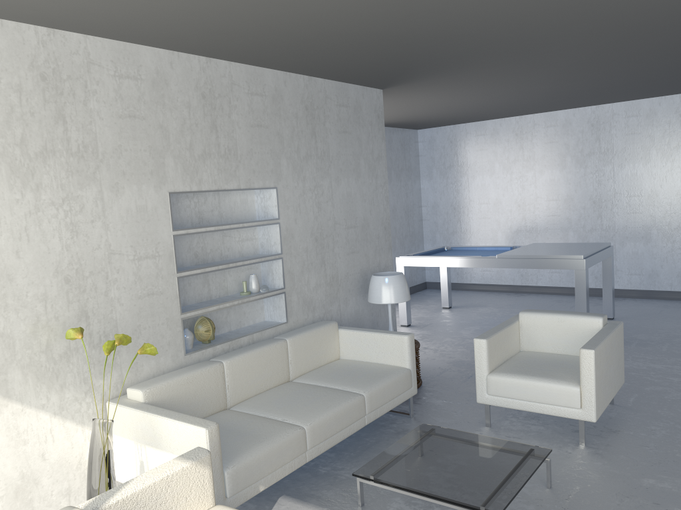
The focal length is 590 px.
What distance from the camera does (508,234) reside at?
8.48m

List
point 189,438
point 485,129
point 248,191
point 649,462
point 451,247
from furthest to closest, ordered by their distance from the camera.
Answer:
point 485,129
point 451,247
point 248,191
point 649,462
point 189,438

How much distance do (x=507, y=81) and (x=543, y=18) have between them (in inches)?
80.3

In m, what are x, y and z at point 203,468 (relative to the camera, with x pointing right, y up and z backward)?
(-0.55, -0.86, -2.36)

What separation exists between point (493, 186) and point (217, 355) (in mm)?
5861

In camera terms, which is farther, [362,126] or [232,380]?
[362,126]

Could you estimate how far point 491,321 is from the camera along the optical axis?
6.85m

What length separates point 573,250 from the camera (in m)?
6.02

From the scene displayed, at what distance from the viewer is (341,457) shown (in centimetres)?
358

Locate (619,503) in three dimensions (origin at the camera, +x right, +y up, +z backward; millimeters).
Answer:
(1359, -1213, -2873)

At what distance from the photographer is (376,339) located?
4219 millimetres

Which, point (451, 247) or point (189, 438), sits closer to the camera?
point (189, 438)

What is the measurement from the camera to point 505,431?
3.80 meters

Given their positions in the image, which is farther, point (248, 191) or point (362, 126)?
point (362, 126)

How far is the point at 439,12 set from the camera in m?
3.09

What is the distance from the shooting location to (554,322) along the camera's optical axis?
13.5 feet

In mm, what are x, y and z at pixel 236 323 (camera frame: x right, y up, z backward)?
(-739, -484, -4185)

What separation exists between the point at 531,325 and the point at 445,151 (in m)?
5.13

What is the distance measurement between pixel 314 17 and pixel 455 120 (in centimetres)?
550

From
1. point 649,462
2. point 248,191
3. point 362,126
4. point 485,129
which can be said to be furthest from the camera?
point 485,129

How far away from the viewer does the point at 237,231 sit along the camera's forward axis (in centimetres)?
419

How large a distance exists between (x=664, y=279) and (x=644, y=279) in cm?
23

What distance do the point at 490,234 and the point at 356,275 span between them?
13.8ft
